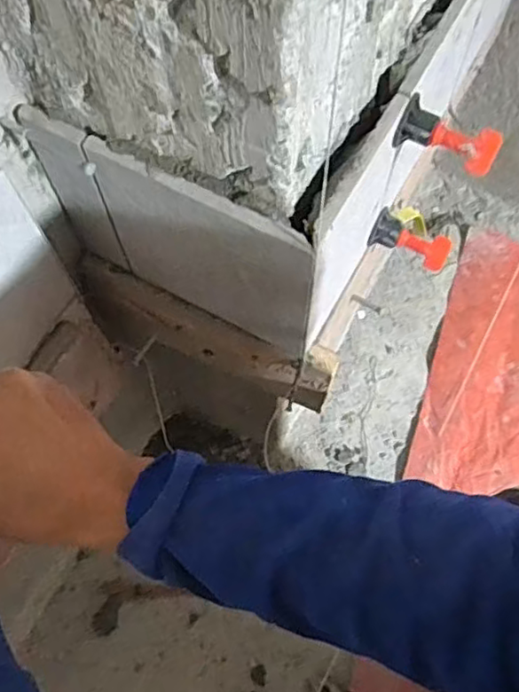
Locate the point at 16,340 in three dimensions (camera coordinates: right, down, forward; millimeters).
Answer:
(-176, -4, 462)

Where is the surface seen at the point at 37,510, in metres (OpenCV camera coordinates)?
(-0.101, 0.075, 0.286)

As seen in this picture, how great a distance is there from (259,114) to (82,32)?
93 millimetres

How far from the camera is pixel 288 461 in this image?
832mm

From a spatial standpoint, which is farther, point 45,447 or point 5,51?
point 5,51

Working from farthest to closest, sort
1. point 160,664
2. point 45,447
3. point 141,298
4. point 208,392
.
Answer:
point 208,392 > point 160,664 > point 141,298 > point 45,447

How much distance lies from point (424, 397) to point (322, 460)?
165mm

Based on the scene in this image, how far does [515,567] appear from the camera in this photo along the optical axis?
25.8cm

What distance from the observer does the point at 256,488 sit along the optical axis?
0.992 feet

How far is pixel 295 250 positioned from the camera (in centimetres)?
34.6

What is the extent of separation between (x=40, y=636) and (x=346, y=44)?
27.99 inches

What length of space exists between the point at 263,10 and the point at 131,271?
0.278 metres

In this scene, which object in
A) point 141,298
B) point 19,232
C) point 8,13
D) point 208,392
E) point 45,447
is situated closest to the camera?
point 45,447

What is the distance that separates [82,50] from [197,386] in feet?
1.835

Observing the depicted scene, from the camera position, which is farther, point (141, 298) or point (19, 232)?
point (141, 298)

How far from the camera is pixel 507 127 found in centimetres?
83.3

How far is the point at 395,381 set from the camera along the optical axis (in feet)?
2.833

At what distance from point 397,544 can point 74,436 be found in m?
0.159

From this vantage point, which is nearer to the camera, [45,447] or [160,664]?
[45,447]

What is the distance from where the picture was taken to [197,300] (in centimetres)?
47.8

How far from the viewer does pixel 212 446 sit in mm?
837

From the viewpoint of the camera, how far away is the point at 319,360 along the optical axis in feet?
1.553

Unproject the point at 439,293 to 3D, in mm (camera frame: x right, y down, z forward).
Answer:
(256, -74, 911)
